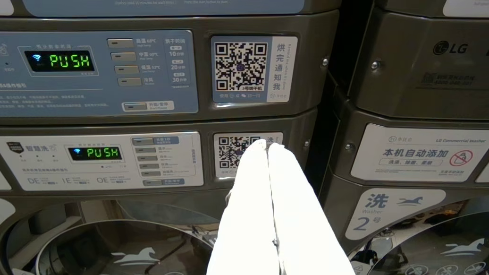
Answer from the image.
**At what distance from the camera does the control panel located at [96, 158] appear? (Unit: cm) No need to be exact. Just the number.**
44

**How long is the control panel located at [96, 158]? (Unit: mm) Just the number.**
282

